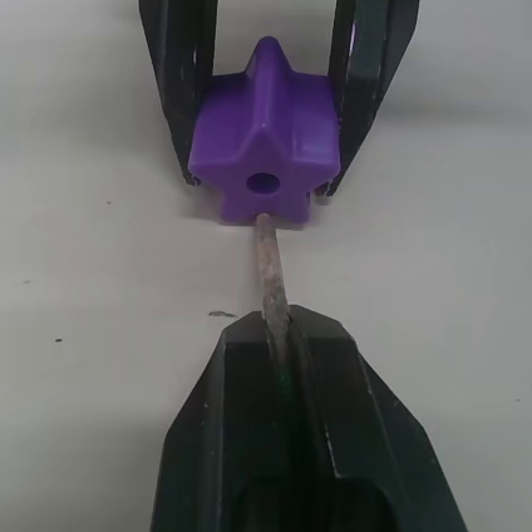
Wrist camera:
Operator: Determine whether the purple block is narrower than 75 mm. True or false?
Robot: True.
